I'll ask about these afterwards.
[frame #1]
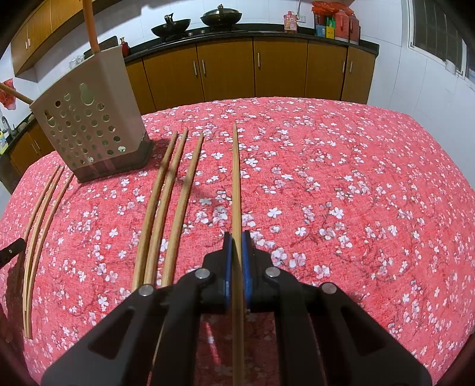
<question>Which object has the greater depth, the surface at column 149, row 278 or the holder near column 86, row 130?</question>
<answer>The holder near column 86, row 130 is farther.</answer>
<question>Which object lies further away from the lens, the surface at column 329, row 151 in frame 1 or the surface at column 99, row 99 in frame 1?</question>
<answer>It would be the surface at column 329, row 151 in frame 1.</answer>
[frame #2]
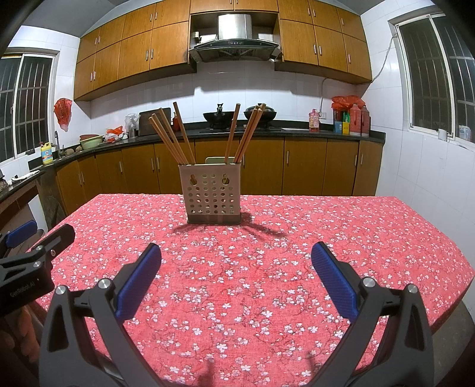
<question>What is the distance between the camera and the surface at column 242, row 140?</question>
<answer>About 0.331 metres from the camera.</answer>
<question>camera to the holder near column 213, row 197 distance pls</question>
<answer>About 0.400 metres.</answer>
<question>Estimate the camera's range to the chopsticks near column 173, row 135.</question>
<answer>That's 0.334 metres.</answer>
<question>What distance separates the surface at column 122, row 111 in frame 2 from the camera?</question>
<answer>Somewhere near 1.840 metres.</answer>
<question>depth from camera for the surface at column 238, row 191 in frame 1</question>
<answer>It's roughly 0.157 metres from the lens.</answer>
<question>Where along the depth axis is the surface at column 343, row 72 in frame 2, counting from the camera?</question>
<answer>Its depth is about 1.408 metres.</answer>
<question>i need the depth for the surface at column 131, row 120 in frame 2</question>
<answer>About 1.799 metres from the camera.</answer>
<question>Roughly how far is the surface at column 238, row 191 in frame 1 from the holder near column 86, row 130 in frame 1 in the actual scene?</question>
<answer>I'd say 0.182 metres.</answer>
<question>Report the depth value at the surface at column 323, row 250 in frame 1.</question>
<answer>0.119 metres from the camera.</answer>
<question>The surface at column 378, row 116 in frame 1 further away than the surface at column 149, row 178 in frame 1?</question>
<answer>yep</answer>
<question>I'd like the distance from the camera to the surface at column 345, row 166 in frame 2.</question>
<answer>Roughly 1.556 metres.</answer>
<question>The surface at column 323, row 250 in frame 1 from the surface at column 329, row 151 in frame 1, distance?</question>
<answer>0.128 metres or so.</answer>
